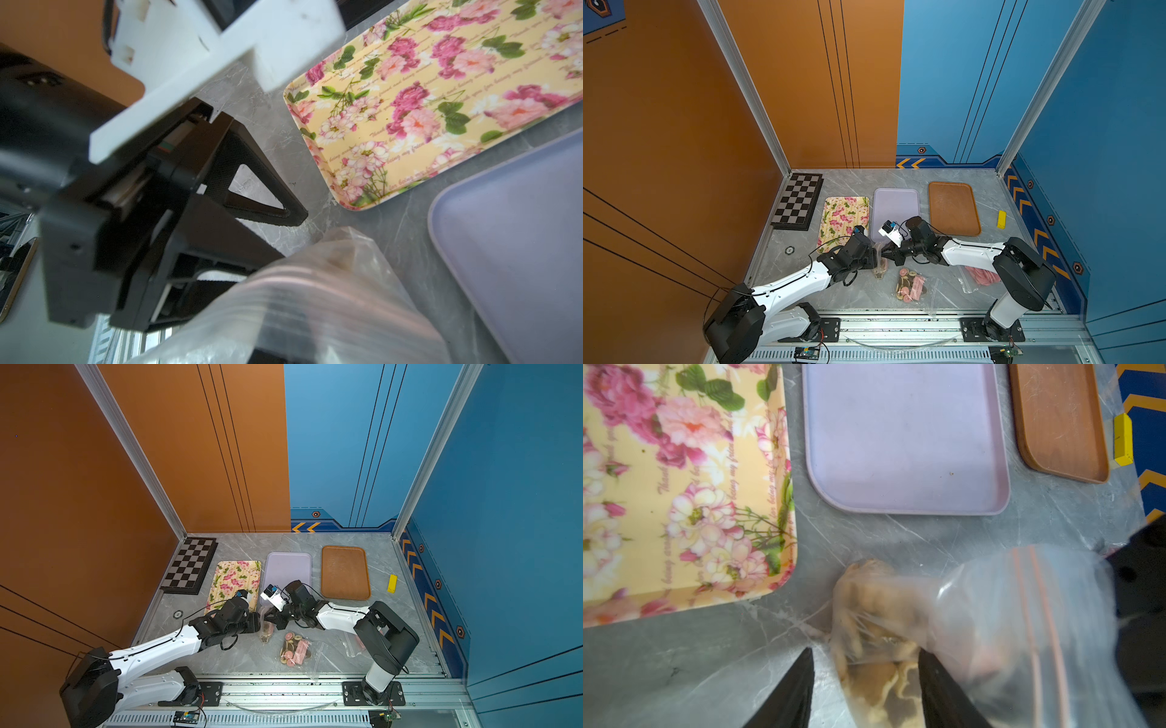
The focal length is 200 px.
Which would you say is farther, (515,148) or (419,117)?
(419,117)

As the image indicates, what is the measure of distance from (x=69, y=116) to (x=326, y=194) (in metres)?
0.189

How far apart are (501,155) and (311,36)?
19.6 cm

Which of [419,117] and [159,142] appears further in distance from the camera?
[419,117]

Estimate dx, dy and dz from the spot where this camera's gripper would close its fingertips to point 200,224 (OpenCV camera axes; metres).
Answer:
(-0.029, -0.036, -0.028)

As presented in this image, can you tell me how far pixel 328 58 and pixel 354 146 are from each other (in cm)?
14.4

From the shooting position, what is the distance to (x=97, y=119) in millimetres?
83

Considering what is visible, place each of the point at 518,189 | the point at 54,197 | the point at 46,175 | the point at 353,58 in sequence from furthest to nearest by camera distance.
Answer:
1. the point at 353,58
2. the point at 518,189
3. the point at 46,175
4. the point at 54,197

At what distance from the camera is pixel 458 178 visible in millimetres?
167

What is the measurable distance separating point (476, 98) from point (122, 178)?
265 millimetres

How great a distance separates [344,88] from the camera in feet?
0.870

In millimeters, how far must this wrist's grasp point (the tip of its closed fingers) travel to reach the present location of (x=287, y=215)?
58

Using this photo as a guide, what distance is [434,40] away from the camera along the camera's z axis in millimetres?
236

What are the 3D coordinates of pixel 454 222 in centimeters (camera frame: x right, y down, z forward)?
(12.7, 3.2, 15.3)

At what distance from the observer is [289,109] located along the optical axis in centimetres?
27.4

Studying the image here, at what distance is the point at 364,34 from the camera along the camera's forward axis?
11.00 inches

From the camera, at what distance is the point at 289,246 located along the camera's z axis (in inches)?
8.05

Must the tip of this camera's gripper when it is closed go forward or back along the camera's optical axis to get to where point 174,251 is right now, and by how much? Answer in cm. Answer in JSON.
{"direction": "back", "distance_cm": 3.5}

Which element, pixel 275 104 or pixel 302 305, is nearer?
pixel 302 305

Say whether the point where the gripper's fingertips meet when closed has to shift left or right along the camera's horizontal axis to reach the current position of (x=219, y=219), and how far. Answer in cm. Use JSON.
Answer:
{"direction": "left", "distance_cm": 2.5}

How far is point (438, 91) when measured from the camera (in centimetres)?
20.4

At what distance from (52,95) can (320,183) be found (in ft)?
0.643

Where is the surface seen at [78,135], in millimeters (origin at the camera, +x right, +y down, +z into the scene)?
(-78, -15, 76)

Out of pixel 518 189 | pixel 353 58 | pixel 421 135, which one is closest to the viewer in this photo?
pixel 518 189

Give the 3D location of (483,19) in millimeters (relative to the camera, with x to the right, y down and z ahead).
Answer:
(215, -159, 220)

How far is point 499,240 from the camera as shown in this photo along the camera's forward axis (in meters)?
0.138
